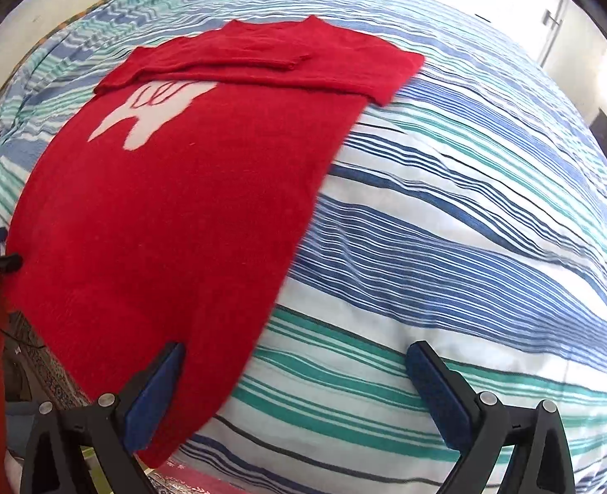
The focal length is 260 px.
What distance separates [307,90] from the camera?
0.18 m

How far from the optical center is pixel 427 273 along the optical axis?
0.375 feet

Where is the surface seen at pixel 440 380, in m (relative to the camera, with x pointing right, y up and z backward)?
(0.046, -0.043, -0.068)

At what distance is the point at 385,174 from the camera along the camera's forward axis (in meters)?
0.14

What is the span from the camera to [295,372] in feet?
0.31

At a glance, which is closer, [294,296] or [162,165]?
[294,296]

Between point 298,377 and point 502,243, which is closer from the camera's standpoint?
point 298,377

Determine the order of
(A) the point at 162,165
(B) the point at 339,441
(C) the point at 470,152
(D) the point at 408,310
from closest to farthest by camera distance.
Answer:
(B) the point at 339,441 < (D) the point at 408,310 < (A) the point at 162,165 < (C) the point at 470,152

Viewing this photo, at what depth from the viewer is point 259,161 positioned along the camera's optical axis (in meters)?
0.14

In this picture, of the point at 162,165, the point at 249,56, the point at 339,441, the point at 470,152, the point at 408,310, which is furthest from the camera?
the point at 249,56

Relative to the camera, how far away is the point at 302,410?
0.285 feet

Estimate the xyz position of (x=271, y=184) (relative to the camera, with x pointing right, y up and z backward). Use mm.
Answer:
(-16, 32, -129)

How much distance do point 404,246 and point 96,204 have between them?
191 millimetres

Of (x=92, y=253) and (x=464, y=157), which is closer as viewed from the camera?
(x=92, y=253)

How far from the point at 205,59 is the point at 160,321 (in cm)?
25.7

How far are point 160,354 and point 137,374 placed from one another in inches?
0.55

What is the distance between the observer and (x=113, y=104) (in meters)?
0.20

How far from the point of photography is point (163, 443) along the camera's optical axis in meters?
0.08

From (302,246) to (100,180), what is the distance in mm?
155

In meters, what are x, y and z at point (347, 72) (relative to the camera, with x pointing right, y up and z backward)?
(0.042, 0.164, -0.198)

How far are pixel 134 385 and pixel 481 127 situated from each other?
0.973ft

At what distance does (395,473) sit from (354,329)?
70 mm

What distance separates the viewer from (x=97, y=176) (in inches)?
5.54
